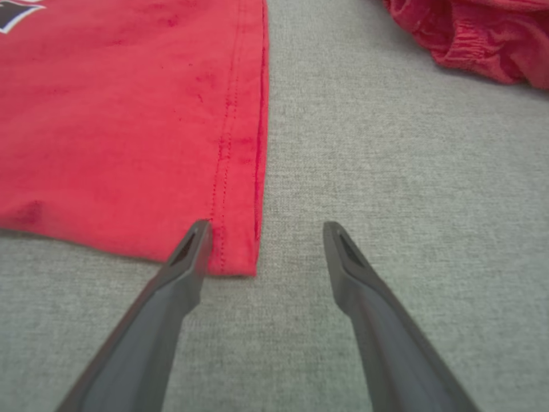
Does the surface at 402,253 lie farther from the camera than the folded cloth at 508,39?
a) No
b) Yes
a
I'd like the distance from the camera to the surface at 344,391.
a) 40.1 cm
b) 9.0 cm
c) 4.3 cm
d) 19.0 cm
b
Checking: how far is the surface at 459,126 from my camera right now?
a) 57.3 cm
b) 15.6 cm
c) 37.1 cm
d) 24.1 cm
b
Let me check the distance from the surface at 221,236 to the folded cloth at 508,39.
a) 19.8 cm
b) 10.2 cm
a
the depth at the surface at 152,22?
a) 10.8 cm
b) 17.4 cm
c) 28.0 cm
b
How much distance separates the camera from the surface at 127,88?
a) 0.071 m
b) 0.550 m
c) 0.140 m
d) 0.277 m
c
